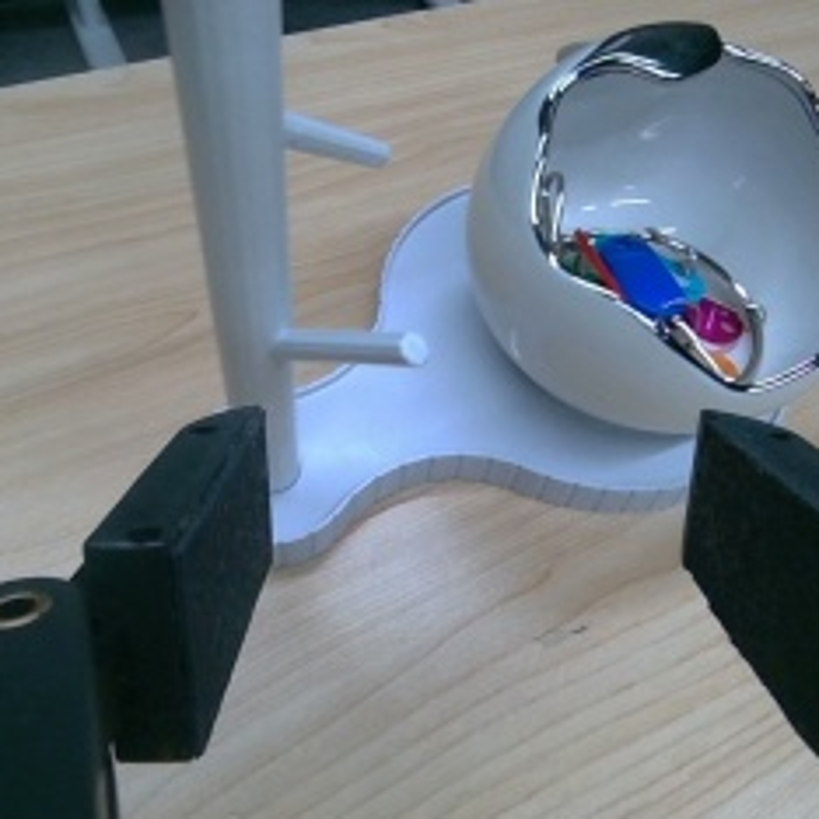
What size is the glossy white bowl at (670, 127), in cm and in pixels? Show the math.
Real span: about 12.1 cm
Opposite edges: (531, 91), (815, 376)
Apparent span = sqrt((815 - 531)^2 + (376 - 91)^2) = 402 px
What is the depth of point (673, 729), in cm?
23.2
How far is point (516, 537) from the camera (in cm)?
26.3
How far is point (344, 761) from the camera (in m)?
0.216
